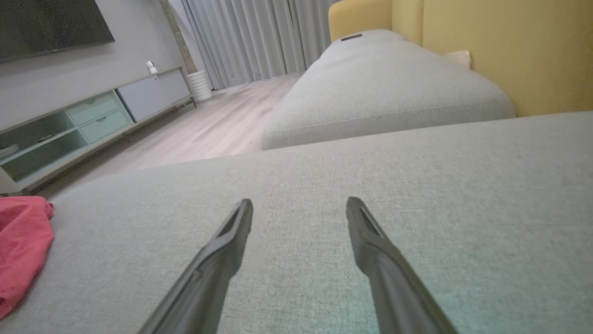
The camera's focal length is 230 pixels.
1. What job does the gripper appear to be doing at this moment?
No clear task is under way, as the open gripper is just hovering over the grey seat with nothing between its fingers.
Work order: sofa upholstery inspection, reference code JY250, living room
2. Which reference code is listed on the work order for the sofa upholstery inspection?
The reference code listed is JY250.
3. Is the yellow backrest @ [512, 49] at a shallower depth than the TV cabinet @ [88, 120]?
Yes
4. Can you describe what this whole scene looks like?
This is a living room seen from just above a grey upholstered seat, with two dark gripper fingers pointing forward in the foreground. A yellow backrest rises on the right, and a red cloth lies at the left edge. Beyond the seat are a pale wood-look floor, a low cabinet beneath a wall-mounted screen, and grey curtains.
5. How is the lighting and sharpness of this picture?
Soft indoor light, slightly hazy and soft
